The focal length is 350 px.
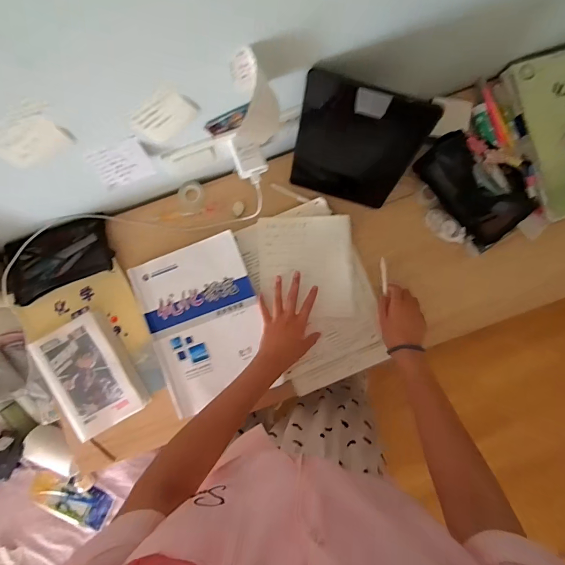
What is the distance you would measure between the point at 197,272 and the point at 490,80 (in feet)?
2.165

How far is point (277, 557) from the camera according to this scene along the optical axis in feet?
0.849

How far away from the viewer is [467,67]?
651 millimetres

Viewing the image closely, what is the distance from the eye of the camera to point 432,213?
0.669 m

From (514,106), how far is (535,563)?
71.1cm

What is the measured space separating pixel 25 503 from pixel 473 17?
4.872 ft

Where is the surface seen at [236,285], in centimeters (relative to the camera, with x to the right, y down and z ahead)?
(-8.4, 0.6, 64.6)

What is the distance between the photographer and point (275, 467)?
13.84 inches

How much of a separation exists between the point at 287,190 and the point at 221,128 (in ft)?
0.617

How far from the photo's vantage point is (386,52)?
55.7 centimetres

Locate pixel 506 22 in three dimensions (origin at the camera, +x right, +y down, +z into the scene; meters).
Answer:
(0.385, -0.446, 0.603)

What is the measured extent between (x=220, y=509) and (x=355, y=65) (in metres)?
0.620

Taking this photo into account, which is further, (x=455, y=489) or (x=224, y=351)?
(x=224, y=351)

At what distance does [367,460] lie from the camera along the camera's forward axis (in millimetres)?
536

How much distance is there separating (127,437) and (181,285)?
30.4 cm

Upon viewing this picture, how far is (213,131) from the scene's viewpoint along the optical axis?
52.1 centimetres

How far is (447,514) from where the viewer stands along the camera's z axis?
0.393m

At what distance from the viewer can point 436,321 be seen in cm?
74.0

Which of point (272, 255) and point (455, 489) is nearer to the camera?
point (455, 489)

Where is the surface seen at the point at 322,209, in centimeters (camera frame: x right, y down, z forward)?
(7.5, -13.6, 65.8)

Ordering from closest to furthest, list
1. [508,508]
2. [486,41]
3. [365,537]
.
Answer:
[365,537] < [508,508] < [486,41]

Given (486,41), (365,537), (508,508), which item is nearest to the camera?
(365,537)

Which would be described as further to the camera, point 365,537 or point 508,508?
point 508,508
